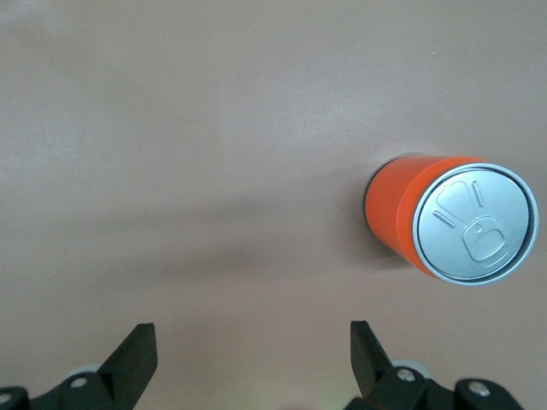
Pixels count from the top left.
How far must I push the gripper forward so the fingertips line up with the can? 26.9 centimeters.
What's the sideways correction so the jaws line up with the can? Right 25.3 centimeters.
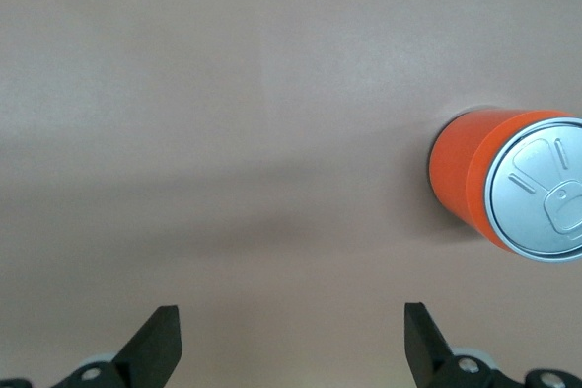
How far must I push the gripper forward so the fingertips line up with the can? 26.3 centimeters.
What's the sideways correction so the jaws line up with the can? Right 25.8 centimeters.
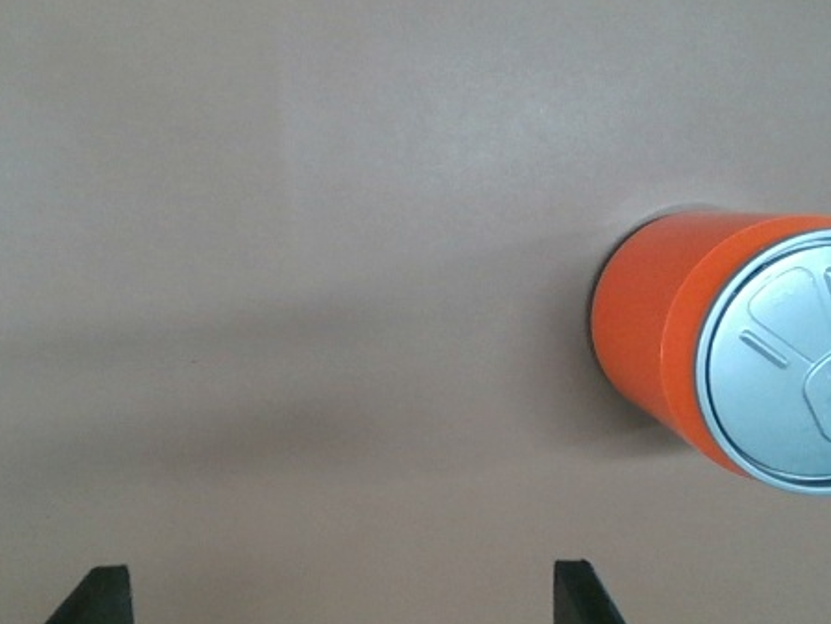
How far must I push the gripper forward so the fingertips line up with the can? 27.1 centimeters.
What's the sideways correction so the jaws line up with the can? Right 25.7 centimeters.
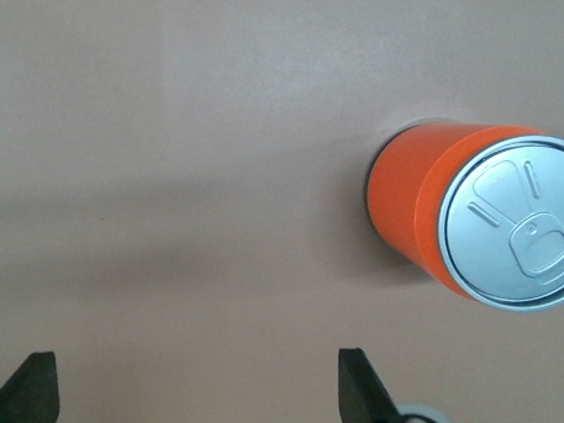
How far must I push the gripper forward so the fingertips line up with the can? 27.2 centimeters.
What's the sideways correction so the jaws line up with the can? Right 26.6 centimeters.
